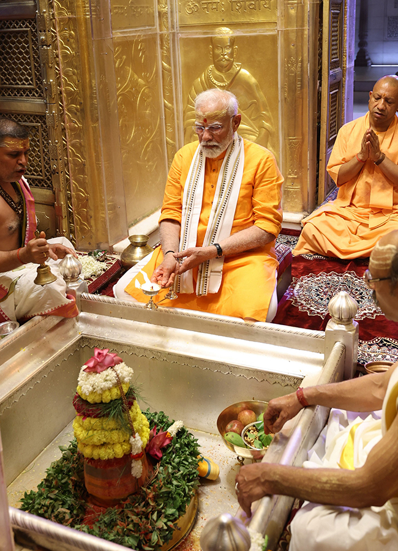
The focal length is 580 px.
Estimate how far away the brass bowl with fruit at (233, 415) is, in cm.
258.6
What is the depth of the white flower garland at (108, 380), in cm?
197.4
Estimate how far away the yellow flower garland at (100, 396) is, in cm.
199.4
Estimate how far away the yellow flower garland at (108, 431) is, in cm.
204.9
